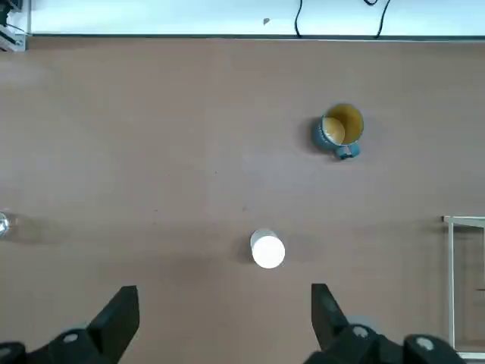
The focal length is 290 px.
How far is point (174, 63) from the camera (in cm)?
64.9
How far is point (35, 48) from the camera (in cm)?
65.0
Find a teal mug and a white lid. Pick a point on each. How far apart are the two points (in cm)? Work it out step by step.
Teal mug: pixel (337, 132), depth: about 64.3 cm
White lid: pixel (268, 248), depth: about 52.6 cm
Offset in the image plane: about 28.0 cm
Depth offset = 64.3 - 52.6 = 11.7 cm
Total distance = sqrt(offset in the image plane^2 + depth offset^2) = sqrt(28.0^2 + 11.7^2) = 30.3 cm
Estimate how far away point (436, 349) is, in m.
0.087
